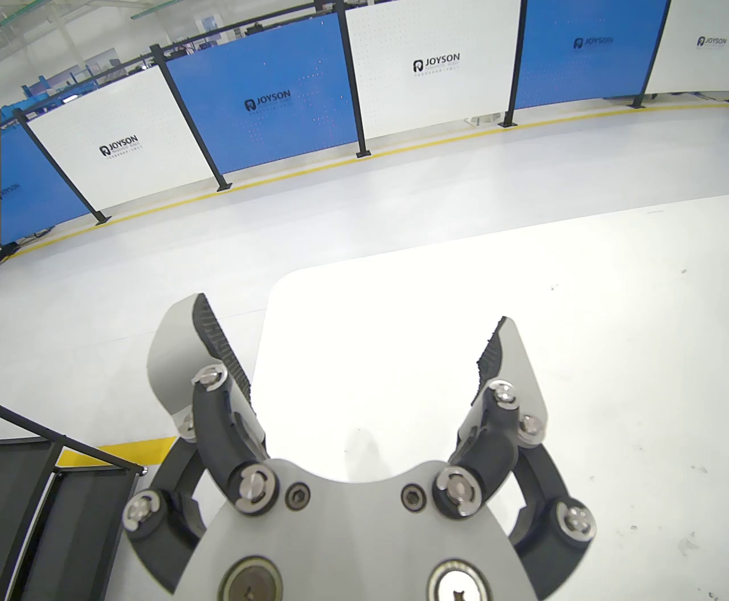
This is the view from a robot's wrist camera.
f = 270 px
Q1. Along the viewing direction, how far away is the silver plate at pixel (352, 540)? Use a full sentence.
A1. The distance from the camera to the silver plate at pixel (352, 540) is 5.3 centimetres.

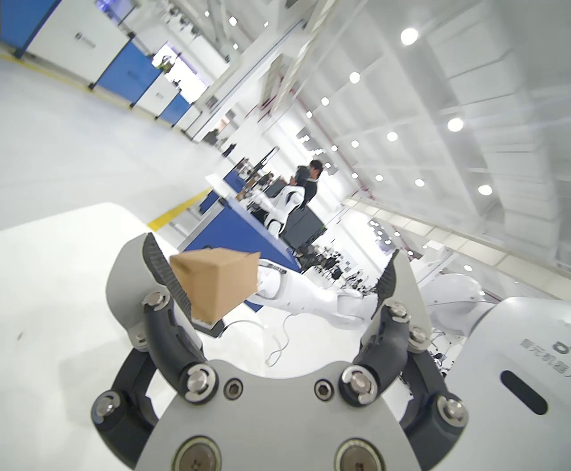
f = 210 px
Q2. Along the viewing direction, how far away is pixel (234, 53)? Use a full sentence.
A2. The distance from the camera to pixel (234, 53) is 554.6 centimetres.

